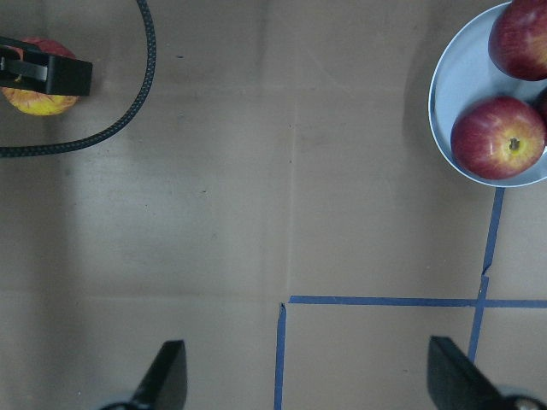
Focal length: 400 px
Prompt: The apple @ (498, 136) left of gripper?
Options: Yes | No
Response: No

Prompt: To be horizontally centred in the wrist-camera photo, does the plate @ (466, 76) need to move right or left?
Options: left | right
Response: left

